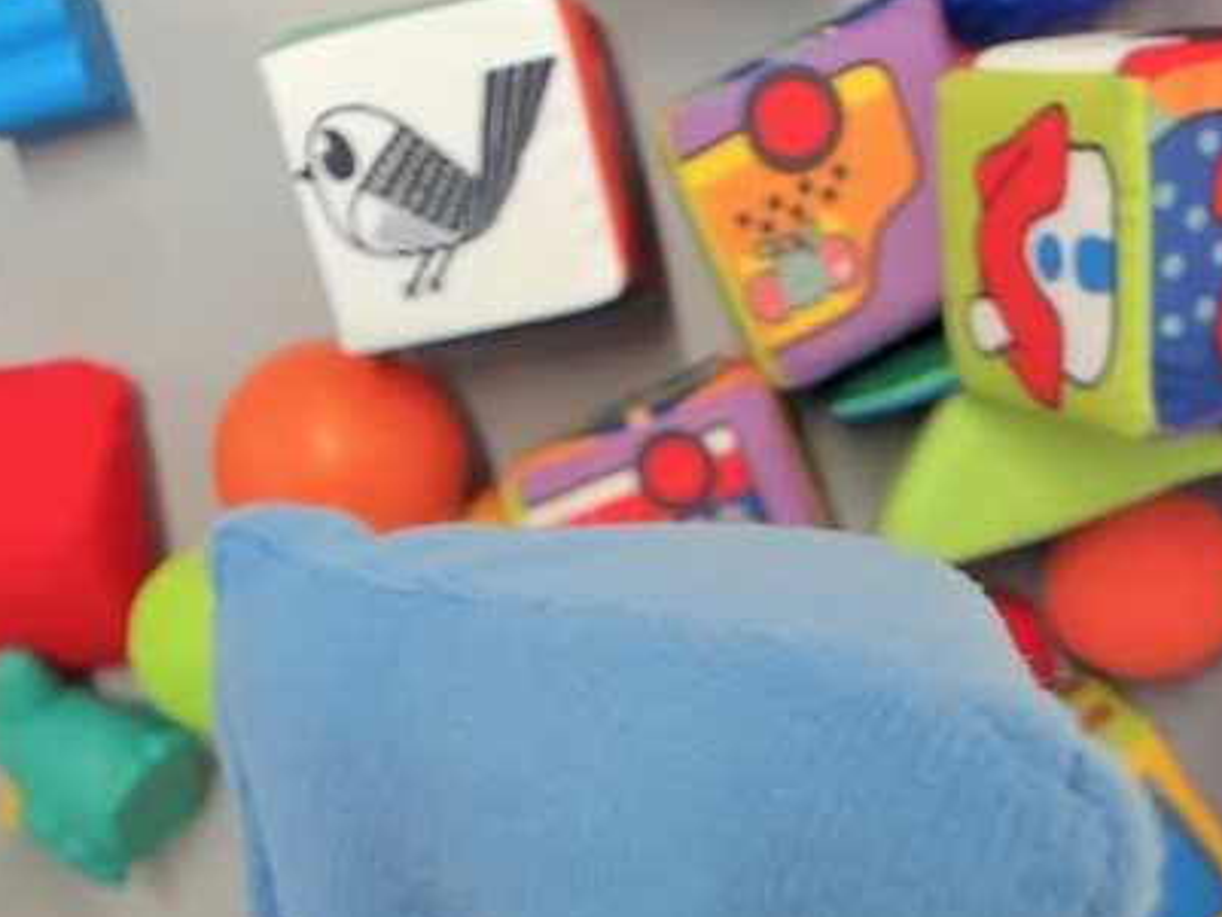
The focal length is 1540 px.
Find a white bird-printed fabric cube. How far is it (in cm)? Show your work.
Location: (449, 132)
Endpoints: (299, 199), (615, 136)
Span in pixels = sqrt((615 - 299)^2 + (199 - 136)^2) = 322 px
Physical span: about 8.4 cm
Distance from the camera = focal length * physical span / span in pixels = 1540 * 8.4 / 322 = 40.2 cm
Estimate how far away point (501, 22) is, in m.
0.391
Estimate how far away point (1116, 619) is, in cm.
46.8
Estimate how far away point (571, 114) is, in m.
0.399
